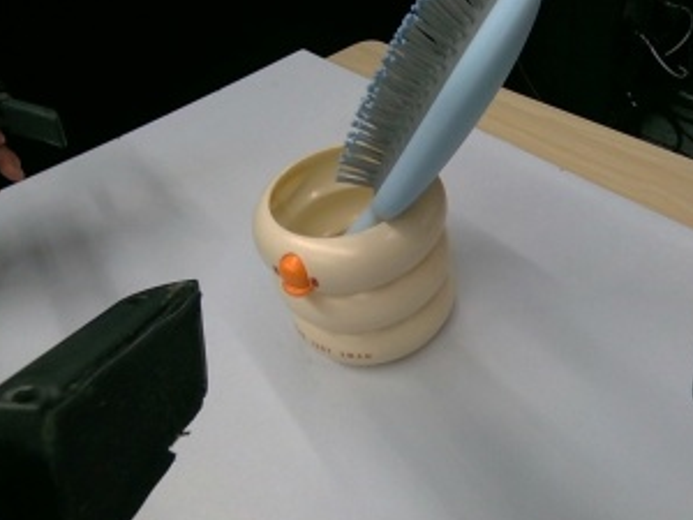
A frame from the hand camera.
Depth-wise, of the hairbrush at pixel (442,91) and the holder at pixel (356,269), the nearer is the hairbrush.
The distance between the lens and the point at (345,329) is 0.266 m.
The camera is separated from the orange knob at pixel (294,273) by 0.238 m.
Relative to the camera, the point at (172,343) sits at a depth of 0.078 m.
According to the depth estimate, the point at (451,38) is 0.176 m from the camera.
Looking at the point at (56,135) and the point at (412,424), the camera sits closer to the point at (412,424).
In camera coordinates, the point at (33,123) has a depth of 0.371 m.
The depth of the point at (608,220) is 0.332 m.
